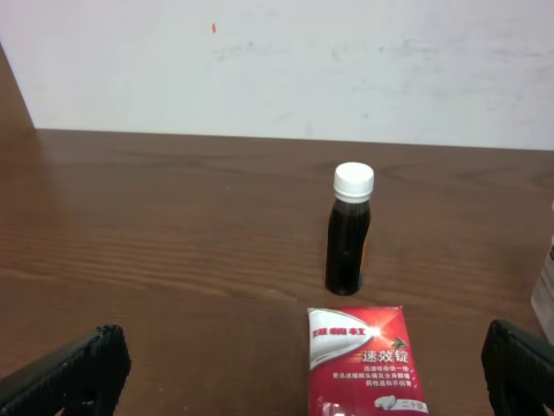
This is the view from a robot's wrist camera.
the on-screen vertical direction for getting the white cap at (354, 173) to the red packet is down
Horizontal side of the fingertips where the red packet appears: right
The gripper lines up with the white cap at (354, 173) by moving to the right.
